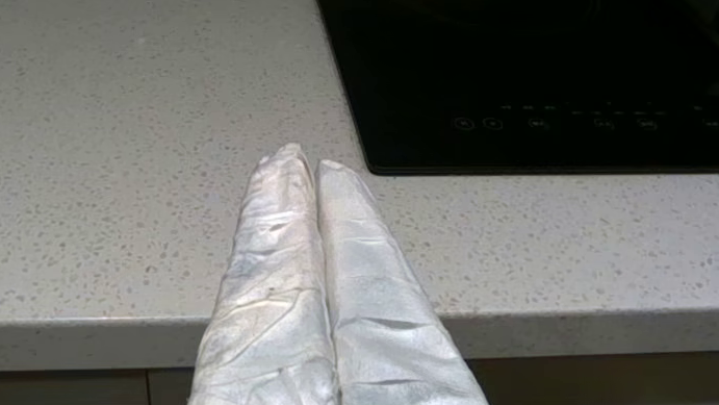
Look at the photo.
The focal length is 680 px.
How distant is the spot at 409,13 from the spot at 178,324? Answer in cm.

35.8

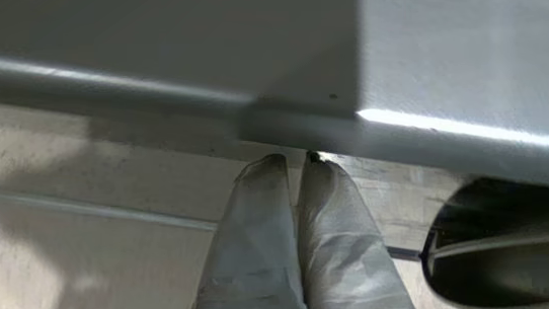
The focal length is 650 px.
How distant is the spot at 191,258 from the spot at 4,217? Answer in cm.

11.4

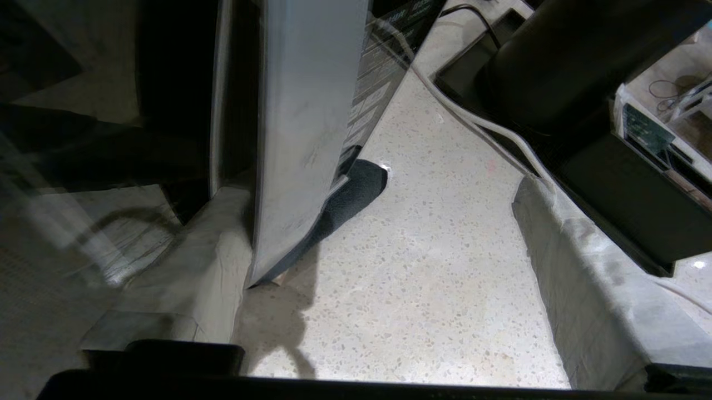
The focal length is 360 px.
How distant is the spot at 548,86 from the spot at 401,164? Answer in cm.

18.4

